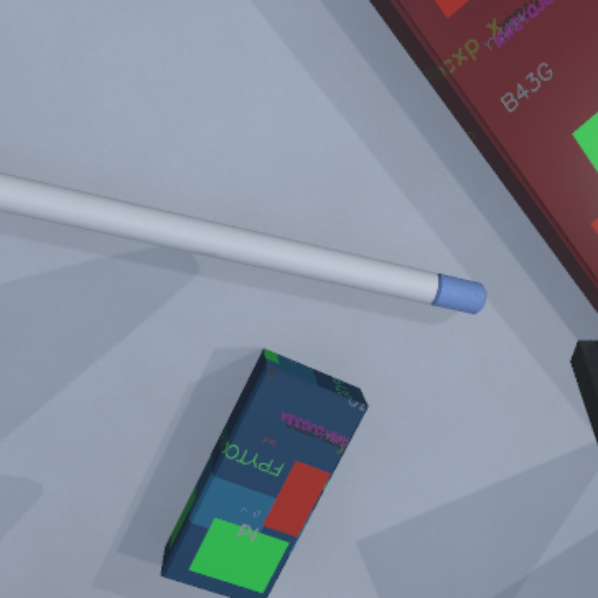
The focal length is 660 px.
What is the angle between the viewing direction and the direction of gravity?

16 deg

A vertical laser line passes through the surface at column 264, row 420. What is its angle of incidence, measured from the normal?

0 deg

